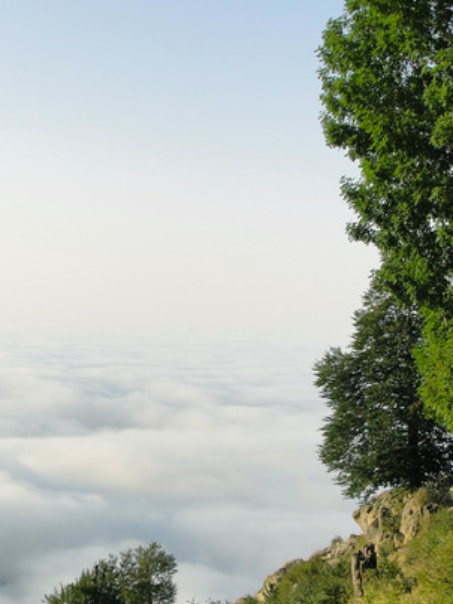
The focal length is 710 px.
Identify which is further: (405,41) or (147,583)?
(147,583)

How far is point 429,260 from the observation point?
15.5 meters

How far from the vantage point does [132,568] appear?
45.2 m

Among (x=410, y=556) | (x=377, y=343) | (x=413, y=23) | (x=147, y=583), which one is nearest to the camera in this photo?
(x=413, y=23)

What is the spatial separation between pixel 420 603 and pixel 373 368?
15025mm

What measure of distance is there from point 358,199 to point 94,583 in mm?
35679

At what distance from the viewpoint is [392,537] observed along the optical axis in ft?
72.2

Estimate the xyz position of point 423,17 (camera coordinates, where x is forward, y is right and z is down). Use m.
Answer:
(15.05, 4.10, -5.86)

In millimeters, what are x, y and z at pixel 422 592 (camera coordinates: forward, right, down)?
(14639, 4185, 6214)

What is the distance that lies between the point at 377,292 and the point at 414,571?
15.0 m

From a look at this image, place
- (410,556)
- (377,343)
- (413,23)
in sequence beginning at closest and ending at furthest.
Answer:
(413,23)
(410,556)
(377,343)

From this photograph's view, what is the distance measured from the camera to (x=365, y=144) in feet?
52.5

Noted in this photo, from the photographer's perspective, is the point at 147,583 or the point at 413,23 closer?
the point at 413,23

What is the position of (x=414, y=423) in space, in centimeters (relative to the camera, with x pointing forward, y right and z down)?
(2686, 726, 470)

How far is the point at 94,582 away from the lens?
143ft

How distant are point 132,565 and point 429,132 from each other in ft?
126

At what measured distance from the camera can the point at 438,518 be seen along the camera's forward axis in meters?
19.4

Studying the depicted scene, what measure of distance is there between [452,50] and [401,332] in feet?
51.2

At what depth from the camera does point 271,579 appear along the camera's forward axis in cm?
2890

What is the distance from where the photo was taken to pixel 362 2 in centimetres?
1596

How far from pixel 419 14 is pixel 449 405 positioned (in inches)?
322

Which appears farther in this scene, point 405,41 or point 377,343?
point 377,343

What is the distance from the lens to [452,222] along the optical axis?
15.3 meters
